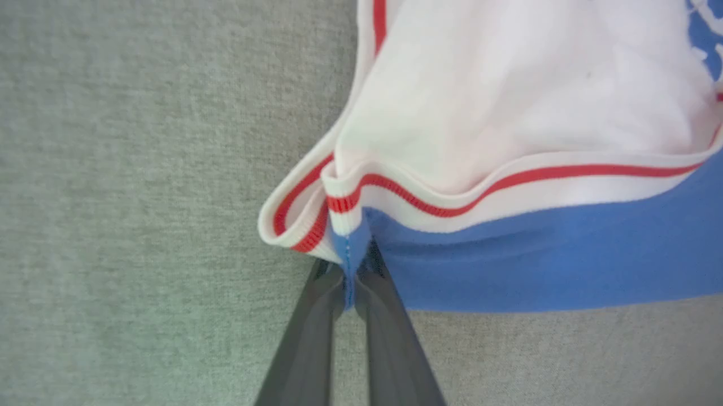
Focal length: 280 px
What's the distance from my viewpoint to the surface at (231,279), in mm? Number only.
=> 85
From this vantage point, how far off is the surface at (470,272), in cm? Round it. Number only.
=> 10
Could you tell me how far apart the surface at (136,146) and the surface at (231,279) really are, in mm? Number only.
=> 47
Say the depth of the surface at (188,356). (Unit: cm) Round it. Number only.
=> 9
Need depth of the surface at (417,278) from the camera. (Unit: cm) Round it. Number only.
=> 10
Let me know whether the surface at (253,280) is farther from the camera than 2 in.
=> Yes
